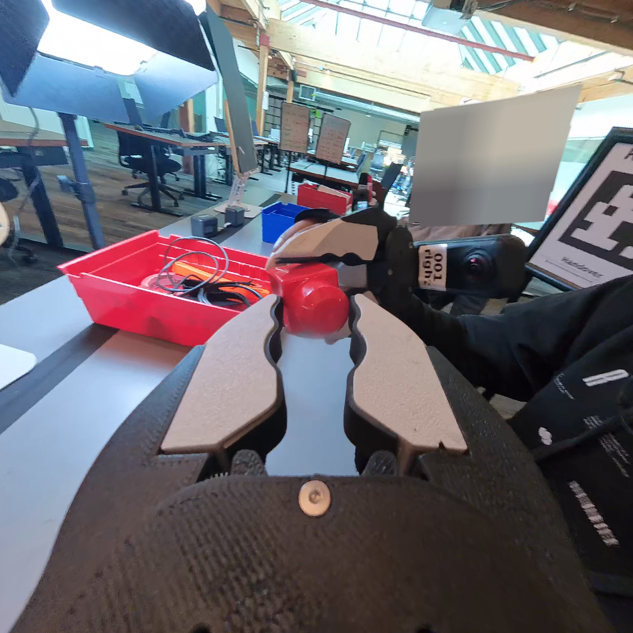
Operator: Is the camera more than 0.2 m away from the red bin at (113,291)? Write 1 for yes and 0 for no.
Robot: 1
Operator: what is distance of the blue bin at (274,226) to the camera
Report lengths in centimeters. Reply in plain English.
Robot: The blue bin at (274,226) appears at a camera distance of 86.1 cm.
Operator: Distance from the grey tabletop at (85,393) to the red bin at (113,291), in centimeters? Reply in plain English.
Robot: A straight line from the red bin at (113,291) to the grey tabletop at (85,393) would be 14.2 cm long.
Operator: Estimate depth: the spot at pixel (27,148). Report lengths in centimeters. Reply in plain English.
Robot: The spot at pixel (27,148) is at a depth of 140.1 cm.
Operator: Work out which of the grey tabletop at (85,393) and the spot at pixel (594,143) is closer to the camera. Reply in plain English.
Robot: Between the grey tabletop at (85,393) and the spot at pixel (594,143), the one closer to the camera is the grey tabletop at (85,393).
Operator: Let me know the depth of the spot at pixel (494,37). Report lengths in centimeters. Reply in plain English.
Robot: The distance between the lens and the spot at pixel (494,37) is 424.5 cm.
